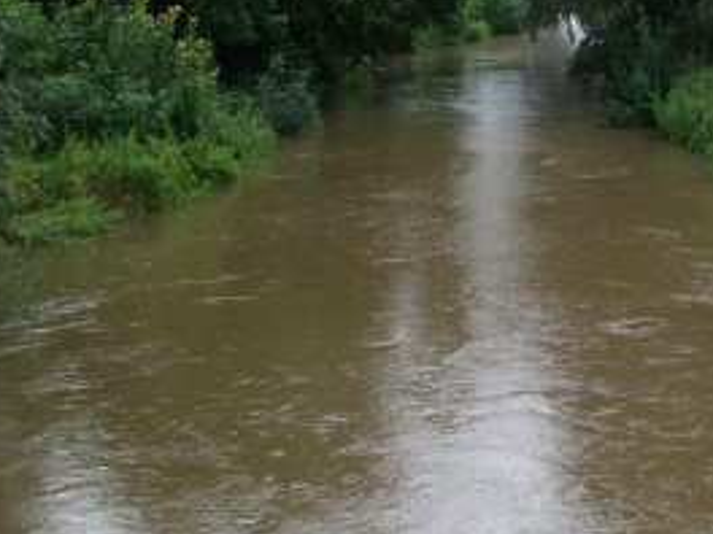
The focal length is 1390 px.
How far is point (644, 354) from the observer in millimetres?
10570

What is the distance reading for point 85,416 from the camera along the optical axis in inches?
381

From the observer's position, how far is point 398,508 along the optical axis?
25.5 feet

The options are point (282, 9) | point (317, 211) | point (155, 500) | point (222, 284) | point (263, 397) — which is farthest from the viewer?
point (282, 9)

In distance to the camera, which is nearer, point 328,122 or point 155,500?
point 155,500

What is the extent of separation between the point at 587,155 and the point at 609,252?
7923 millimetres

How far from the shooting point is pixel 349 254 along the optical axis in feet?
48.9

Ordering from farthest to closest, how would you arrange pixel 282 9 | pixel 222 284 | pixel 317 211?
pixel 282 9
pixel 317 211
pixel 222 284

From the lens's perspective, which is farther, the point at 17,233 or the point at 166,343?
the point at 17,233

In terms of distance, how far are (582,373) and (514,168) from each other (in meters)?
11.0

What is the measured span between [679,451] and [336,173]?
42.1ft

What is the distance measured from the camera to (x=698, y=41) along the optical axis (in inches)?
1014

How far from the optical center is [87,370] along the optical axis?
1082 centimetres

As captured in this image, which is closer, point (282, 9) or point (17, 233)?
point (17, 233)

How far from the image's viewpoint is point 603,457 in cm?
843

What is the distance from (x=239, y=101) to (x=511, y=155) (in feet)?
16.5

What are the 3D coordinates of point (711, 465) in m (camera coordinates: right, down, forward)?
(2.13, 1.19, 8.19)

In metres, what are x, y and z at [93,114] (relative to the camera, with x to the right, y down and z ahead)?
(-3.51, -2.04, 19.23)

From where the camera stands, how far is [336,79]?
102 feet

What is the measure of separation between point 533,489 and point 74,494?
105 inches

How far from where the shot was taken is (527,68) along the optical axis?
1622 inches

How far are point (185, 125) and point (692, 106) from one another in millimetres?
8276

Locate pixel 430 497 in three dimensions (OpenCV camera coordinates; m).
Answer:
(0.42, 1.32, 7.91)
